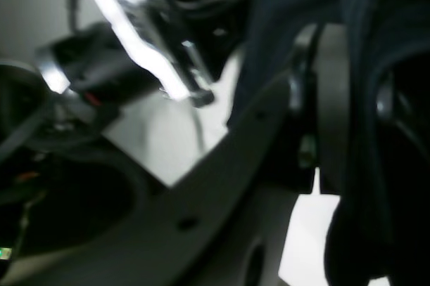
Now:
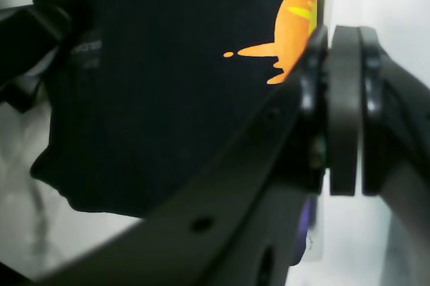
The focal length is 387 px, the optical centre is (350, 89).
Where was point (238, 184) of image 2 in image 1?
on the gripper
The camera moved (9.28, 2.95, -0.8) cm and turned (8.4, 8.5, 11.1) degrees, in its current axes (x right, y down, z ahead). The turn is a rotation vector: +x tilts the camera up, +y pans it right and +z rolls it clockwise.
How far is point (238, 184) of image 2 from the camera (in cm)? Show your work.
Match in image 1: it moves with the camera, so can't triangulate
Estimated depth ≈ 6.7 cm
